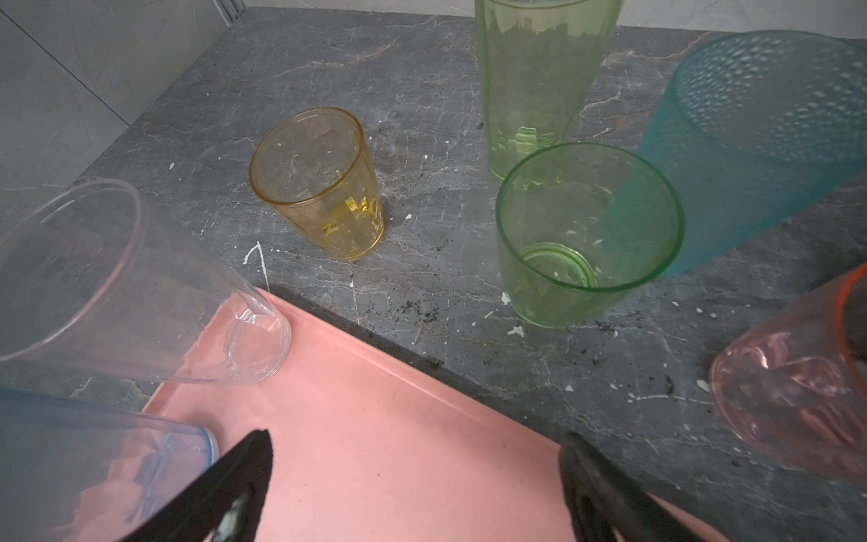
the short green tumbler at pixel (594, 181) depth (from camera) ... 17 centimetres
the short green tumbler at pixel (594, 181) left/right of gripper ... Right
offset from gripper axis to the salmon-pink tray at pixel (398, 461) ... Left by 1 centimetre, down by 10 centimetres
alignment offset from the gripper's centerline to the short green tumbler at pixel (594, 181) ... Right by 11 centimetres, up by 5 centimetres
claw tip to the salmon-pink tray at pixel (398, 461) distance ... 12 centimetres
